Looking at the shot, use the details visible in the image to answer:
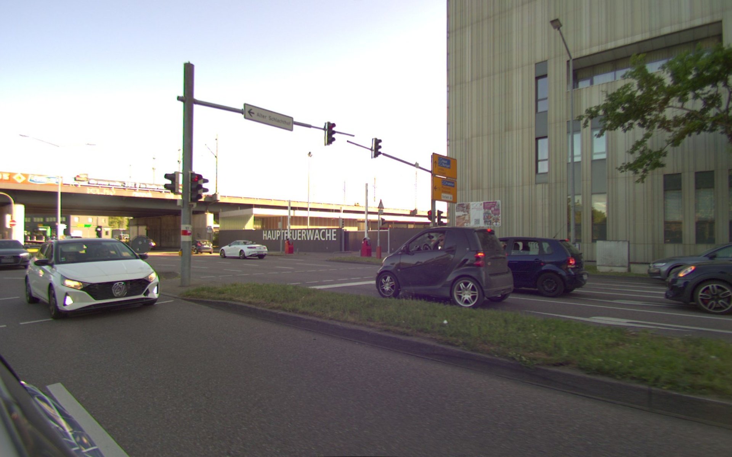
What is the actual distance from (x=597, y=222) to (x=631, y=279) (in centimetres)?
956

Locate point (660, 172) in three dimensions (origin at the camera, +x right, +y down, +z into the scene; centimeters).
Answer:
(1623, -288, 2057)

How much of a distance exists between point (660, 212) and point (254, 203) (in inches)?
1893

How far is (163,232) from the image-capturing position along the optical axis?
60.8 m

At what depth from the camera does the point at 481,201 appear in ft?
89.1

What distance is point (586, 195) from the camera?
898 inches

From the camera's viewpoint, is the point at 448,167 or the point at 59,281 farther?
the point at 448,167

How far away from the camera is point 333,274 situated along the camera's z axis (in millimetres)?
14965

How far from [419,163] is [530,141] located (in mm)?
9748

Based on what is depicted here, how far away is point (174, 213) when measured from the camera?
2225 inches

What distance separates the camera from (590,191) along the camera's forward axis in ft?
74.6

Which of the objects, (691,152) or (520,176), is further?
(520,176)

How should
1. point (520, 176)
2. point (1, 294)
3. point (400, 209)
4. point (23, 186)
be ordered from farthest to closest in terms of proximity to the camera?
1. point (400, 209)
2. point (23, 186)
3. point (520, 176)
4. point (1, 294)

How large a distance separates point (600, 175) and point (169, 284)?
914 inches

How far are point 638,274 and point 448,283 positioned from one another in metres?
11.8

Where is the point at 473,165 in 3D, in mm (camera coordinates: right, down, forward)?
(8228, -4324, 27595)

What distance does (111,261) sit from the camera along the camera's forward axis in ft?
27.2

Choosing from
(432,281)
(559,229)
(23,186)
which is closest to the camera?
(432,281)

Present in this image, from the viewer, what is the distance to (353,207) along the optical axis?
228 ft

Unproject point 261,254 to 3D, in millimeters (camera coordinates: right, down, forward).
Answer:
(-7210, 1978, 27845)

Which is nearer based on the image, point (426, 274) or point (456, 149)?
point (426, 274)

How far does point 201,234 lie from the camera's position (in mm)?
53114

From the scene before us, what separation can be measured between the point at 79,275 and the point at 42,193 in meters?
45.6
